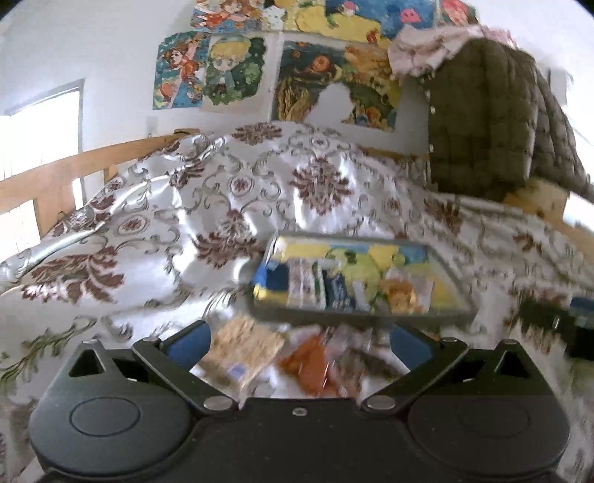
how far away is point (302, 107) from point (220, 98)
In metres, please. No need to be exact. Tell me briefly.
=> Estimated: 0.35 m.
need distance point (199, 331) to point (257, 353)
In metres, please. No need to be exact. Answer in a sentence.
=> It's about 0.19 m.
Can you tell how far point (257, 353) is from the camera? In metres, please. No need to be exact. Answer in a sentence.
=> The camera is 0.29 m from point (257, 353).
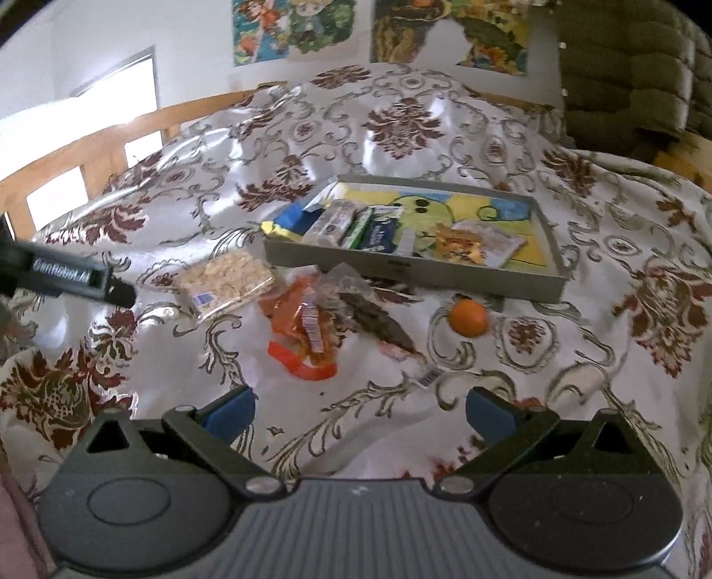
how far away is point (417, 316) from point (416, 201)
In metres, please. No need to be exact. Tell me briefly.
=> Estimated: 0.28 m.
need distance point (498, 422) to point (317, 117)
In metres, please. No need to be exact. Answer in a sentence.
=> It's about 0.70 m.
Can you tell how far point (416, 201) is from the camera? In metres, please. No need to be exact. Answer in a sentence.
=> The camera is 0.52 m from point (416, 201).
